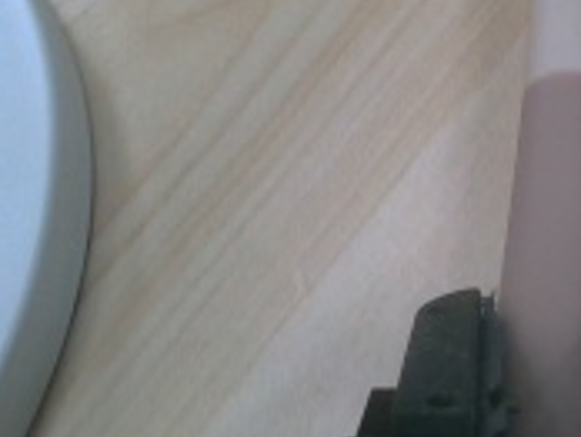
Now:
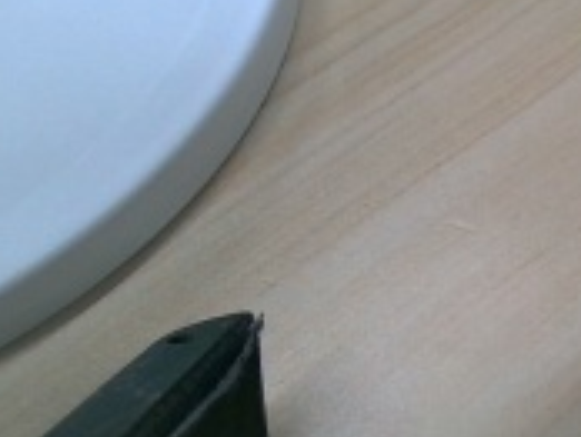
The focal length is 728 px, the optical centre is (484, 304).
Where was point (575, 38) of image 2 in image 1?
[410, 113]
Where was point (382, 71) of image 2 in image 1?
[201, 220]
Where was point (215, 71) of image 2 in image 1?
[2, 299]
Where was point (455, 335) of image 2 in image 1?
out of view
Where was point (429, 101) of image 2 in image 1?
[260, 242]
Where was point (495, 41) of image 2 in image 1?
[321, 144]
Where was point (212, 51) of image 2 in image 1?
out of view
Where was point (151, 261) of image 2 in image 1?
out of view
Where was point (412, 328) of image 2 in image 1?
out of view
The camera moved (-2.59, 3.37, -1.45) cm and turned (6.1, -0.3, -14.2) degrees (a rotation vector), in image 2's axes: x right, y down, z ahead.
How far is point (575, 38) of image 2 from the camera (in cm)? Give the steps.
Match in image 1: (410, 113)
Lens distortion: small
Corrected for the turn = (410, 113) rotated by (-6.1, 0.3, 14.2) degrees = (454, 182)
Parallax in y = 182 − 38 = 144 px
Pixels from centre = 182 − 304 = -122 px
Depth = (focal length × move down − pixels from centre × move ahead) ÷ parallax = (728 × 3.37 − (-122) × (-1.45)) ÷ 144 = (2453.36 − 176.9) ÷ 144 = 2276.46 ÷ 144 = 15.8 cm
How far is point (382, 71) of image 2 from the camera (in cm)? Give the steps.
Match in image 1: (201, 220)
Lens distortion: small
Corrected for the turn = (201, 220) rotated by (-6.1, 0.3, 14.2) degrees = (228, 232)
Parallax in y = 232 − 71 = 161 px
Pixels from centre = 232 − 304 = -72 px
Depth = (focal length × move down − pixels from centre × move ahead) ÷ parallax = (728 × 3.37 − (-72) × (-1.45)) ÷ 161 = (2453.36 − 104.4) ÷ 161 = 2348.96 ÷ 161 = 14.6 cm
